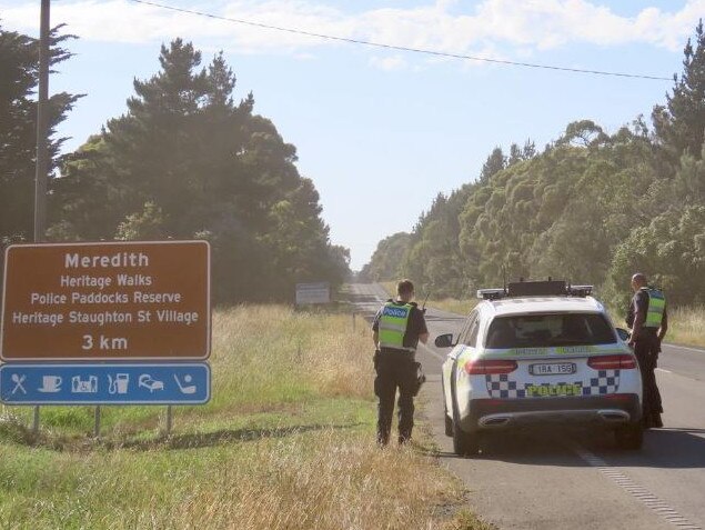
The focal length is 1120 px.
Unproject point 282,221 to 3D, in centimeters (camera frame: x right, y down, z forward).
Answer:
(-468, -289, 7512)

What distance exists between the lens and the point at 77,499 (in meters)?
7.54

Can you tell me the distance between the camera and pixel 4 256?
13.9 m

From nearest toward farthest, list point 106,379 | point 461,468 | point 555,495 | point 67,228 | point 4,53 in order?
point 555,495 → point 461,468 → point 106,379 → point 4,53 → point 67,228

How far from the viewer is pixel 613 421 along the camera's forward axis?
1110 centimetres

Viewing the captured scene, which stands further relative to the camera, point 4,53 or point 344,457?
point 4,53

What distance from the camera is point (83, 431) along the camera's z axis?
15641 millimetres

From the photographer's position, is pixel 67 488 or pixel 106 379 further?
pixel 106 379

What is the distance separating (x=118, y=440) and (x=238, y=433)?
1.45 meters

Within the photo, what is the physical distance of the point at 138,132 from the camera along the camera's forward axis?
201ft

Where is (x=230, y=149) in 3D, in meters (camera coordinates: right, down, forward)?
(-7.02, -6.63, 64.56)

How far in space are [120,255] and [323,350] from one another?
11.8m

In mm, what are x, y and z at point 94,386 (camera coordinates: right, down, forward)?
(-3083, 1449, 13453)

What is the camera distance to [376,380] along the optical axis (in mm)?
11648

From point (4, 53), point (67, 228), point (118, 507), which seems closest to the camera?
point (118, 507)

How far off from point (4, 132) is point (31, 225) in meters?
3.61

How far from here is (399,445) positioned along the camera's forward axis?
36.9 ft

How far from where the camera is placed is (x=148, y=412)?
1711 centimetres

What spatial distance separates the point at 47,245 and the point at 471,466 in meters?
6.15

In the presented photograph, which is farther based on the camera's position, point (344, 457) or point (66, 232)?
point (66, 232)

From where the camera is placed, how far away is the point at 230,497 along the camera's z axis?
718 centimetres

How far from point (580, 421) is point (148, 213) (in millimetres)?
45556

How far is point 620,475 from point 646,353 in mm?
3894
